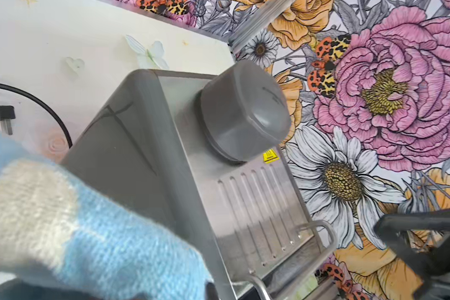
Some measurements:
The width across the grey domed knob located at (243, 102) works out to 7cm.
